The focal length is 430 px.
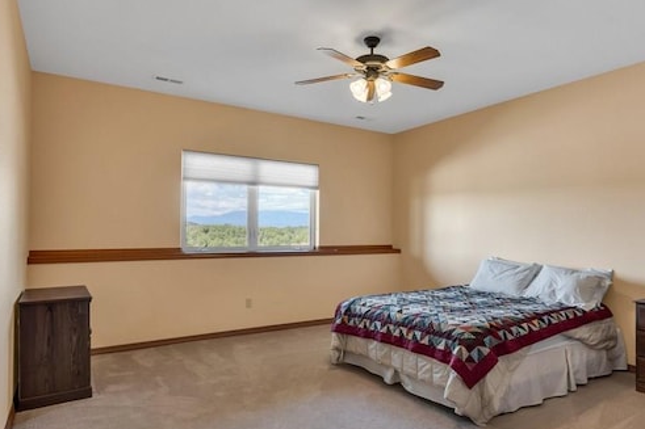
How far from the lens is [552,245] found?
4.38 m

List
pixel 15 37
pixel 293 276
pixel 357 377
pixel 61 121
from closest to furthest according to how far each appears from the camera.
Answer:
pixel 15 37 < pixel 357 377 < pixel 61 121 < pixel 293 276

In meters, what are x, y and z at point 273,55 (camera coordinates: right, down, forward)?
(-0.41, -1.38, 3.82)

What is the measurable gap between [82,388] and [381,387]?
225cm

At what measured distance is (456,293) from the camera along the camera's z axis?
436cm

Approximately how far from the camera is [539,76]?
410 centimetres

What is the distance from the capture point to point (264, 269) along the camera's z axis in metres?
5.41

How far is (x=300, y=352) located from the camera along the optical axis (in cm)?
440

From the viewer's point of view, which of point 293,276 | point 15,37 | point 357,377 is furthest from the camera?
point 293,276

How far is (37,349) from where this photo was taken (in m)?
3.19

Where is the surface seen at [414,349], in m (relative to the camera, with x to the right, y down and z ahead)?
(0.68, 1.00, 3.13)

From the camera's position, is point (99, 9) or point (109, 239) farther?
point (109, 239)

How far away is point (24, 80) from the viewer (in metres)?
3.68

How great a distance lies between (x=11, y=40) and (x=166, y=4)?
0.95 m

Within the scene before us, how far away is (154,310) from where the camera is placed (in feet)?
15.6

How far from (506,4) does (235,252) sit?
12.6 ft

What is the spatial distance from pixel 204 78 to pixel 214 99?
69 cm

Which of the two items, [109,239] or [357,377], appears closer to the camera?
[357,377]

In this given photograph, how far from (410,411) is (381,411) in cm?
20

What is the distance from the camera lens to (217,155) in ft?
17.3

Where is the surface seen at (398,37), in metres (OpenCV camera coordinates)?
(0.60, -1.38, 3.38)

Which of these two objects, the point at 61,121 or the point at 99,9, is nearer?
the point at 99,9

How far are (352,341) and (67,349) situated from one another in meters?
2.21
